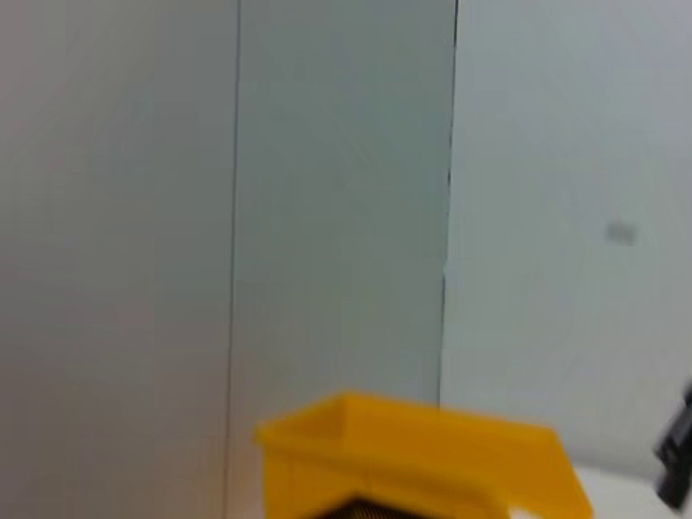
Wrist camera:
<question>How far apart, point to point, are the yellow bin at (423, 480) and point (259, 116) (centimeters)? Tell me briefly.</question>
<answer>approx 31.4 cm</answer>
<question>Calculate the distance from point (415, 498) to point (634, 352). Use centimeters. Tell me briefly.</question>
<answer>~45.7 cm</answer>
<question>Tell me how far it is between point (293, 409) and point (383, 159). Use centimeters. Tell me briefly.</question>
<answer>approx 27.5 cm</answer>
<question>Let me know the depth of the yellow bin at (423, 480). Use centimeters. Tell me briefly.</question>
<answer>Looks like 55.7 cm.</answer>
